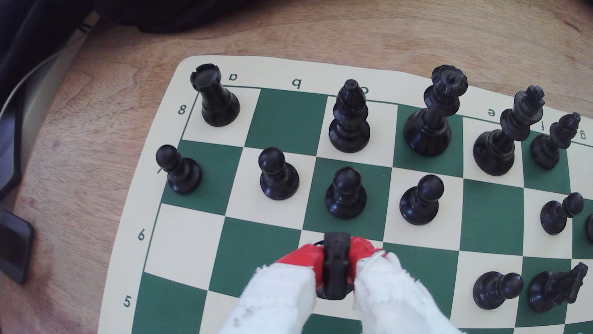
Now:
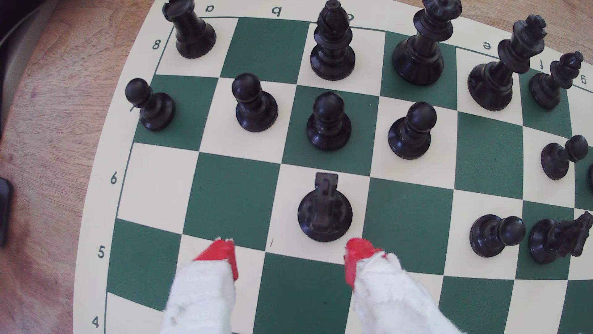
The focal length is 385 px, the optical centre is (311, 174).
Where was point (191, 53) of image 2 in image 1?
[217, 121]
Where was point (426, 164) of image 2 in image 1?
[434, 228]
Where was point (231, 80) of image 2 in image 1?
[256, 151]
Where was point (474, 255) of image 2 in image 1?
[477, 308]
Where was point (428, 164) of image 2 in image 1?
[436, 228]
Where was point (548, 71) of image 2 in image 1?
[548, 133]
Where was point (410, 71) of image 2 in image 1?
[420, 142]
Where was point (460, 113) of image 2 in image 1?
[465, 180]
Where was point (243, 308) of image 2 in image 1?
out of view
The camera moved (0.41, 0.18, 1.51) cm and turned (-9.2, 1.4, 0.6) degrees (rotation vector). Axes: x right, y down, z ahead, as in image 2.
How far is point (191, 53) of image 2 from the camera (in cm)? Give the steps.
Same point in image 1: (217, 121)
Lens distortion: too large to triangulate
Depth ≈ 17.2 cm
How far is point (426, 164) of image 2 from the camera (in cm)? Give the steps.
Same point in image 1: (434, 228)
Lens distortion: too large to triangulate
Depth ≈ 15.8 cm
